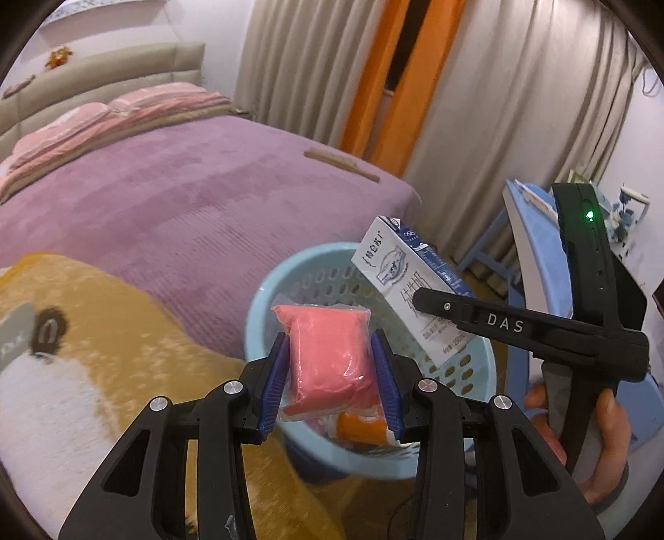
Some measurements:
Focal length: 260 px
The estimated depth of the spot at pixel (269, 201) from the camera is 670 millimeters.
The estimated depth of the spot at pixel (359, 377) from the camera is 104 millimeters.
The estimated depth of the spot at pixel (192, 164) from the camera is 750 millimeters.
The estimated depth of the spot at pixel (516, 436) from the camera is 48 millimeters.
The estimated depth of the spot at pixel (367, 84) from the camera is 1369 millimeters.
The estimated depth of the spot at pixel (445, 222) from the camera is 1620 millimeters.
